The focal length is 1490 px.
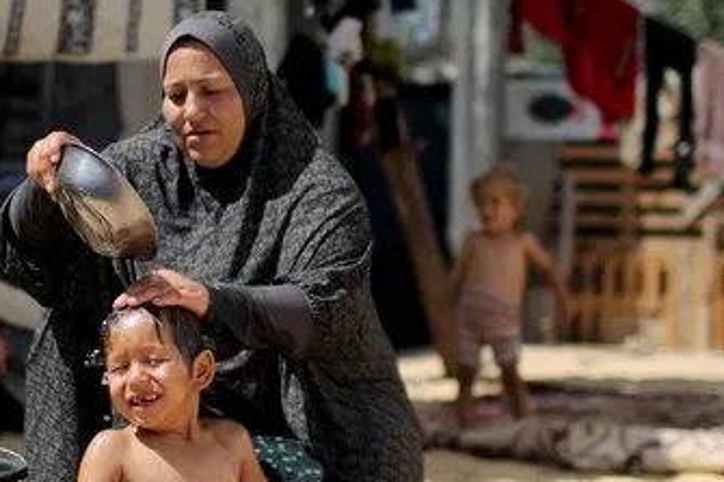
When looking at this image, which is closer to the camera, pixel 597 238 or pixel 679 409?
pixel 679 409

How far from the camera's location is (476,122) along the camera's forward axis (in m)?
11.7

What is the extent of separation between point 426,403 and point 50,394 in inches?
188

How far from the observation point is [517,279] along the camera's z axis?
292 inches

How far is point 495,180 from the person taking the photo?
750 centimetres

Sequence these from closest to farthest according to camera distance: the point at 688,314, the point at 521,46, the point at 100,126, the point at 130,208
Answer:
the point at 130,208, the point at 100,126, the point at 521,46, the point at 688,314

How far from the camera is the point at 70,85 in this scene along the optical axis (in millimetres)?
7344

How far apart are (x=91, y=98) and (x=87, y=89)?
47 mm

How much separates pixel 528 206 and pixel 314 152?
1014 cm

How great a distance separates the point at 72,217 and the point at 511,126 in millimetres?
10635

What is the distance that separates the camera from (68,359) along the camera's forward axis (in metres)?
3.28

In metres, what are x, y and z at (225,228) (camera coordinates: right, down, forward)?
(-0.30, -0.03, 3.30)

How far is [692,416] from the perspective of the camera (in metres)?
7.32

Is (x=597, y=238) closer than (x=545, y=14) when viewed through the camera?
No

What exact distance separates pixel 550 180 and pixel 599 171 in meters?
0.45

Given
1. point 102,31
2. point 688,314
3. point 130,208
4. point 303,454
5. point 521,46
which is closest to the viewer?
point 130,208

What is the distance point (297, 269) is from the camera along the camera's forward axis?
320 cm

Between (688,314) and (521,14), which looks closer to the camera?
(521,14)

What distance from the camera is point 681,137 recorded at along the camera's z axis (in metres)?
9.20

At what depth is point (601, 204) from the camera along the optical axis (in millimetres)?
13380

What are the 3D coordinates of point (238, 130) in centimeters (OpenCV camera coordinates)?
(-27, -24, 327)

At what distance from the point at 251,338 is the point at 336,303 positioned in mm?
256

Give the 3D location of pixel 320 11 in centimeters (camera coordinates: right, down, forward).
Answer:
(-19, -104, 679)
